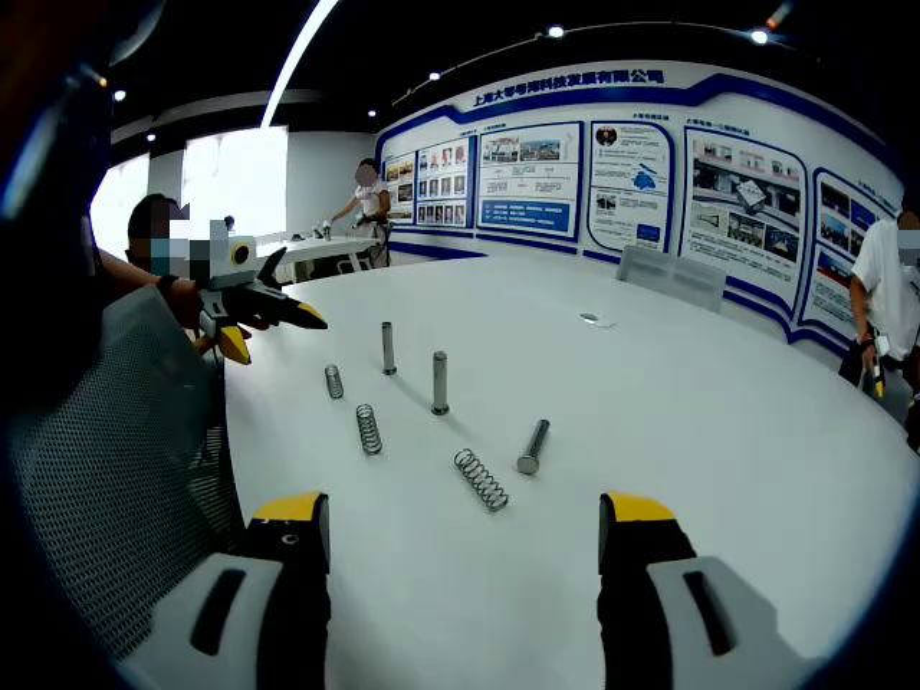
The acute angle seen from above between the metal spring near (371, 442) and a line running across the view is 69°.
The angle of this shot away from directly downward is 66°.
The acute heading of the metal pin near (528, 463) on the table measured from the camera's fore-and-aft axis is 21°.
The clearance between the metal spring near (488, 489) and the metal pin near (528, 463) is 0.023 metres.
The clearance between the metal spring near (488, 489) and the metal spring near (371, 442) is 0.059 metres.
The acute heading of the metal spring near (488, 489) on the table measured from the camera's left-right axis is 64°.
